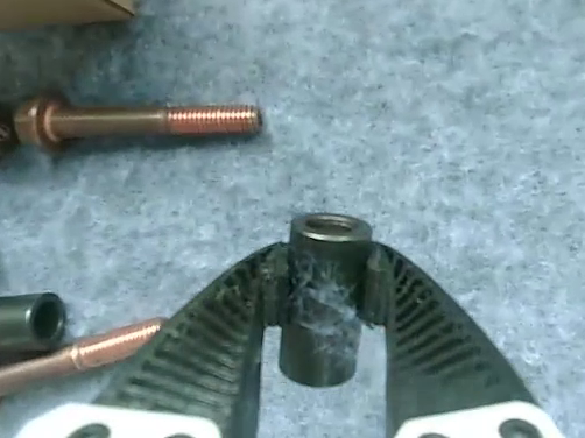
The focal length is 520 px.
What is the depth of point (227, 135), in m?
0.17
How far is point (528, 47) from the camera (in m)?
0.16
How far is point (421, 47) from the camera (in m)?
0.16
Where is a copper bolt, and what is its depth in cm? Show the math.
Position in the image: (46, 120)
Edges: (14, 122), (261, 122)
Apparent size = 261 - 14 = 247 px
Physical size ≈ 7.5 cm
Distance from the camera = focal length * physical size / apparent size = 520 * 7.5 / 247 = 15.8 cm
